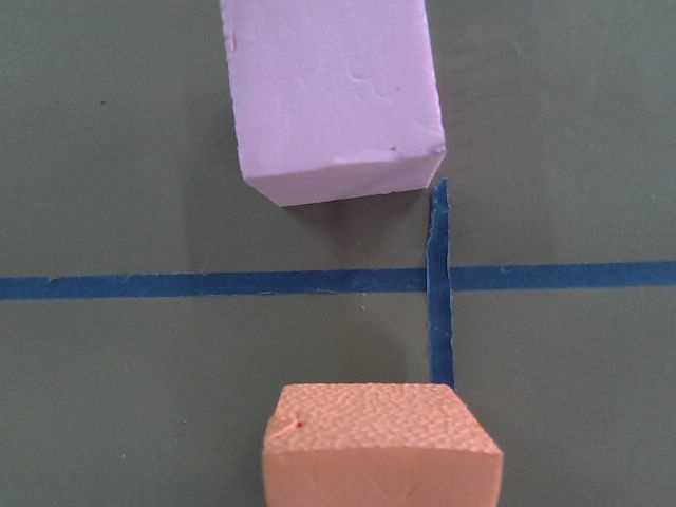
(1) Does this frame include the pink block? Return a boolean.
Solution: true
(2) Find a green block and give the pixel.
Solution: I don't see the green block anywhere in the frame.
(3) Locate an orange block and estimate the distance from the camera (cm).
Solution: (x=379, y=450), 11.3 centimeters
